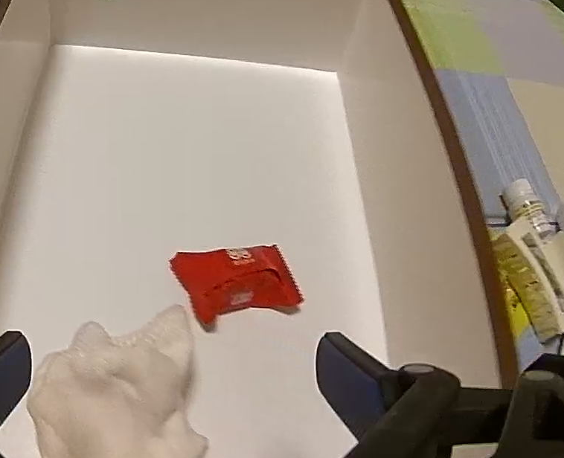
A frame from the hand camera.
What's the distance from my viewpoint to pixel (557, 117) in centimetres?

51.0

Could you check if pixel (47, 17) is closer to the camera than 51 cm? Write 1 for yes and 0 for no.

1

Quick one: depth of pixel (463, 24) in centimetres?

55.9

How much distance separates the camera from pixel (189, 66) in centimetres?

41.6

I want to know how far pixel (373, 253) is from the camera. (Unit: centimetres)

36.0

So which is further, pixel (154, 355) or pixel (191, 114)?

pixel (191, 114)

